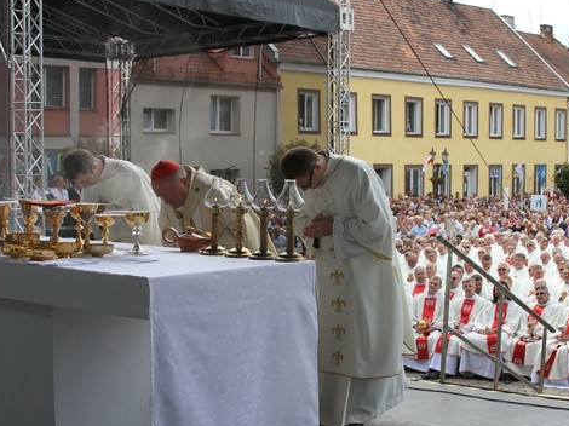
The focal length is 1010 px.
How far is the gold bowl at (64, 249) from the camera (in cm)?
465.6
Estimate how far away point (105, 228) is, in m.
4.688
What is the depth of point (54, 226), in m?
4.762
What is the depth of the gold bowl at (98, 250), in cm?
473.0
